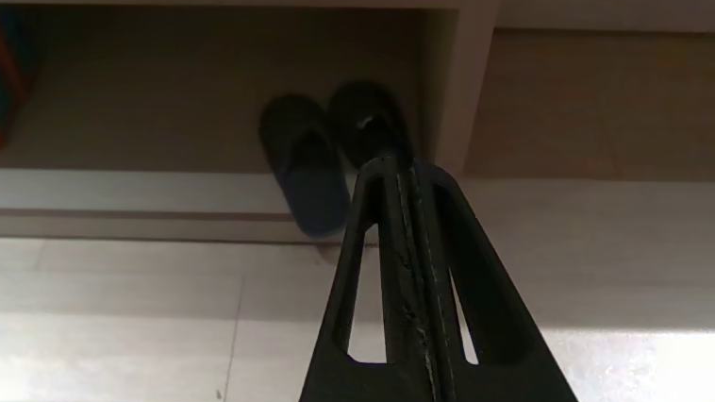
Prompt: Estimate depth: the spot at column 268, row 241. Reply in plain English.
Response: 0.914 m from the camera.

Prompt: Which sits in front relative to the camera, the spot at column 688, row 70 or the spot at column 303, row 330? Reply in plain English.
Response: The spot at column 303, row 330 is nearer.

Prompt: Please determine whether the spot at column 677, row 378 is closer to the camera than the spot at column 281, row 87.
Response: yep

